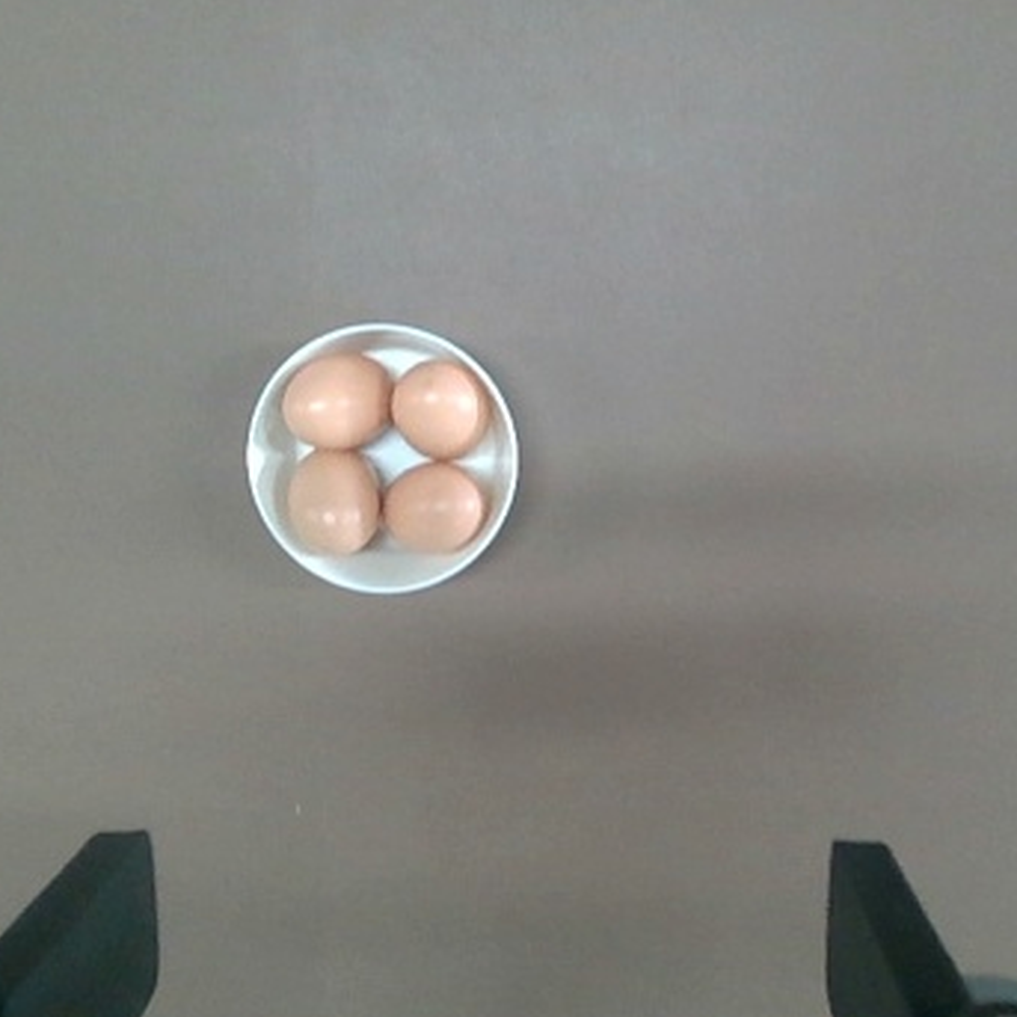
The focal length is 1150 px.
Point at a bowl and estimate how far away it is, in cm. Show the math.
Pixel: (383, 564)
Endpoints: (247, 459), (517, 459)
Size in the image = 517 − 247 = 270 px
Physical size ≈ 12.0 cm
Depth = focal length × physical size ÷ size in the image = 1150 × 12.0 ÷ 270 = 51.1 cm
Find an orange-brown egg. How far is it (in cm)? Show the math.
Pixel: (330, 487)
Endpoints: (333, 452), (333, 552)
Size in the image = 552 − 452 = 100 px
Physical size ≈ 4.5 cm
Depth = focal length × physical size ÷ size in the image = 1150 × 4.5 ÷ 100 = 51.8 cm
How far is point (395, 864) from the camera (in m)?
0.575
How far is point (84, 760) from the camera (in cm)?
56.9
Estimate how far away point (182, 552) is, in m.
0.555
